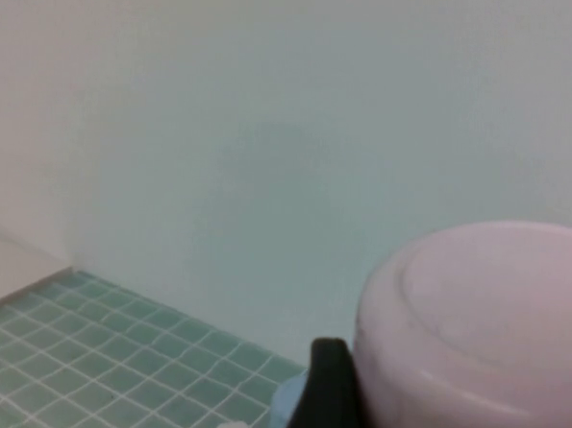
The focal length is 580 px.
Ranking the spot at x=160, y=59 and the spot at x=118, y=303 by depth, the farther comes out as the spot at x=118, y=303.
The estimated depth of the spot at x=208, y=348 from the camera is 73.5 centimeters.
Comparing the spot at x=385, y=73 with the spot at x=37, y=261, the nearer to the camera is the spot at x=385, y=73.
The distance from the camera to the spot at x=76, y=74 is 72.0 centimeters.
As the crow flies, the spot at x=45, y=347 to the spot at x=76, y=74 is 34.5 centimeters.
